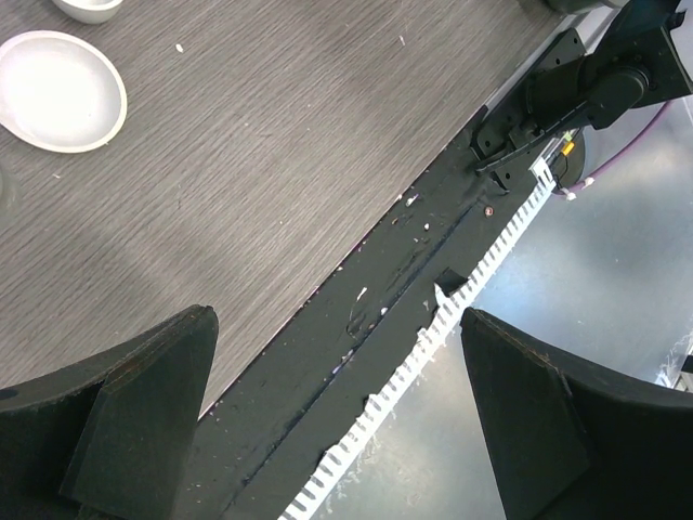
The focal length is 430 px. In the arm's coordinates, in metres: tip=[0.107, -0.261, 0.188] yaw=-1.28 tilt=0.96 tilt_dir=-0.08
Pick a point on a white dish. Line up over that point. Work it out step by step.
White dish: pixel (63, 98)
Spot straight below the gripper: (226, 285)
Error right in the image ≈ -0.096 m
Error up in the image ≈ 0.110 m
Image right, in the arm's axes = (cos(yaw), sin(yaw)) = (cos(-1.28), sin(-1.28)) = (0.287, -0.958)
Image up, in the arm's axes = (-sin(yaw), cos(yaw)) = (0.958, 0.287)
Move = error right * image right + error up * image up = -0.096 * (0.287, -0.958) + 0.110 * (0.958, 0.287) = (0.078, 0.124) m
Goal = tip + move = (0.107, -0.261) + (0.078, 0.124) = (0.185, -0.137) m
Length of the move = sqrt(0.078^2 + 0.124^2) = 0.146 m
Already lined up (within 0.02 m)? 0.146 >= 0.02, so no
